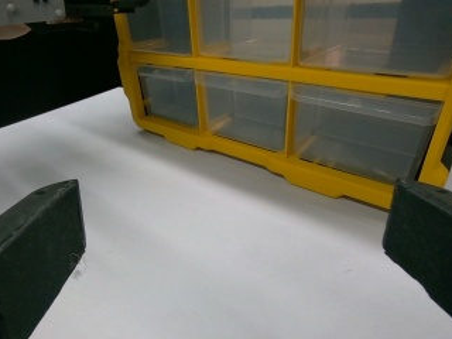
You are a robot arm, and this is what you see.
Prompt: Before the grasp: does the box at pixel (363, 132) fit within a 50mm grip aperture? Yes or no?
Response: No.

